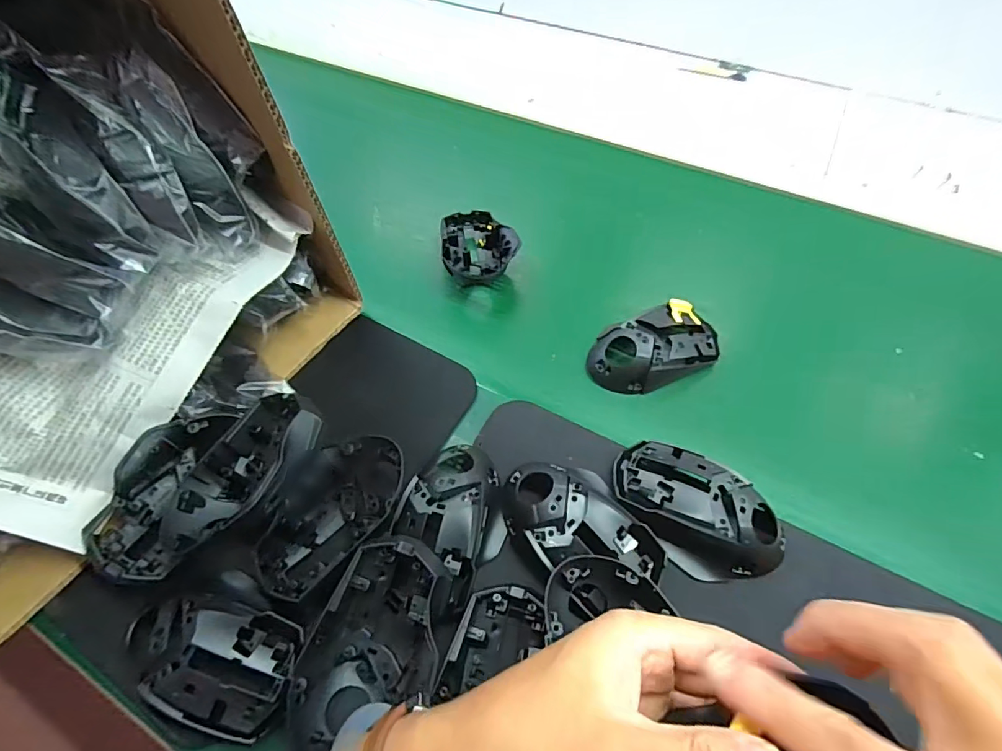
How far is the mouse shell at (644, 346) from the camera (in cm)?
41.0
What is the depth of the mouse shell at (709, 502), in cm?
32.2
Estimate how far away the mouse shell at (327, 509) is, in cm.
32.8
